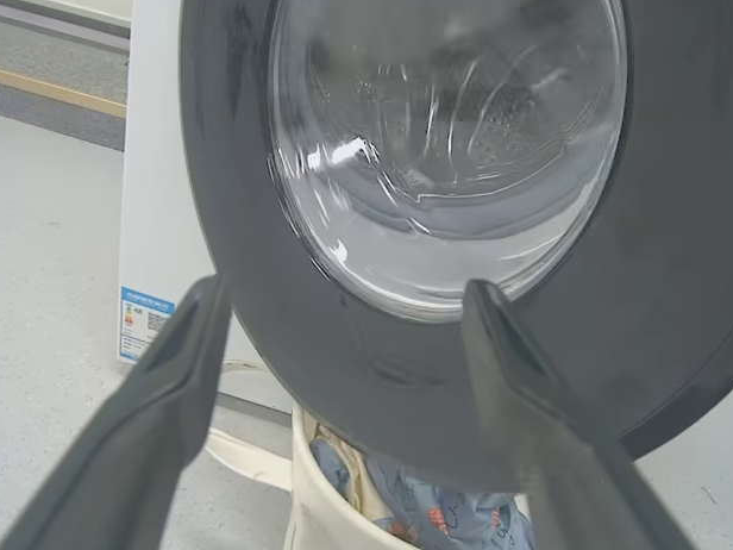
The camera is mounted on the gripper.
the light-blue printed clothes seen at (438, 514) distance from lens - 19.1 in.
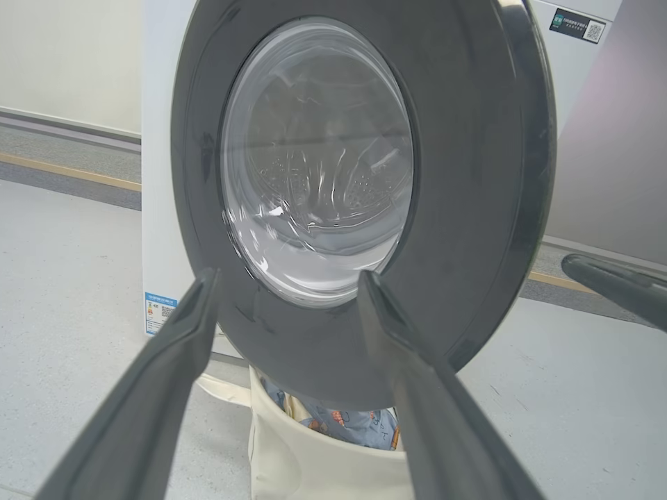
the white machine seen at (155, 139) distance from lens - 18.7 in.
